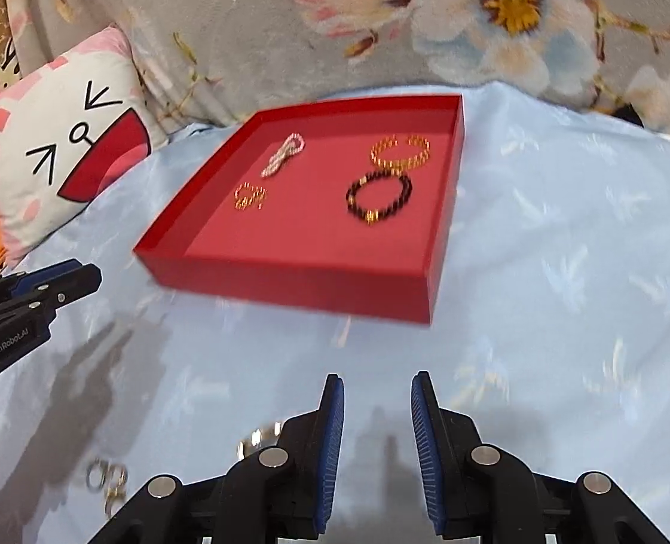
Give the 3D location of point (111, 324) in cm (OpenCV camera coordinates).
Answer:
(-20.5, 4.3, 29.1)

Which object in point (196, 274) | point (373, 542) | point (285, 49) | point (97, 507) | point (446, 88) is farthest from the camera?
point (285, 49)

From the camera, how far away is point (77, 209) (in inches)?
20.04

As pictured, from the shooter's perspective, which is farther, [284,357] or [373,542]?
[284,357]

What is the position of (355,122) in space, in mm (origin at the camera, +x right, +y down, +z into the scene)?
(19, -166, 388)

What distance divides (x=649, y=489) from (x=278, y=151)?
0.431 m

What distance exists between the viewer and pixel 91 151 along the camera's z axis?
49.0cm

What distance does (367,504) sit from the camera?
0.150 metres

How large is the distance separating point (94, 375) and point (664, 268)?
0.462 meters

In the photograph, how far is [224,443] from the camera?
19.0cm

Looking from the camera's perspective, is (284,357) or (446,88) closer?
(284,357)

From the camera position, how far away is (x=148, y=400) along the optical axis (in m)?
0.222

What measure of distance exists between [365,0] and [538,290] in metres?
0.382

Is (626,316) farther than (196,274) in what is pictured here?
No

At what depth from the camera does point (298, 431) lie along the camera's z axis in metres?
0.090

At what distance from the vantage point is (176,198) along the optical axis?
1.047 ft

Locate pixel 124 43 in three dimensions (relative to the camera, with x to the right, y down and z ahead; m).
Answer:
(-0.428, -0.451, 0.540)

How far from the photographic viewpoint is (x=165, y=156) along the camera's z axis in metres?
0.504

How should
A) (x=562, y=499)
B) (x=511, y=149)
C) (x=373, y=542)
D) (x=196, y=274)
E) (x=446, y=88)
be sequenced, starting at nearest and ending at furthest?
1. (x=562, y=499)
2. (x=373, y=542)
3. (x=196, y=274)
4. (x=511, y=149)
5. (x=446, y=88)

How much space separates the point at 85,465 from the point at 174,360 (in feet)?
0.351

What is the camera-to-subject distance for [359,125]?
1.279 ft

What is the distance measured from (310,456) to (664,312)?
252 millimetres

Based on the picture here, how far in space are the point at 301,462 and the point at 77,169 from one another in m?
0.620
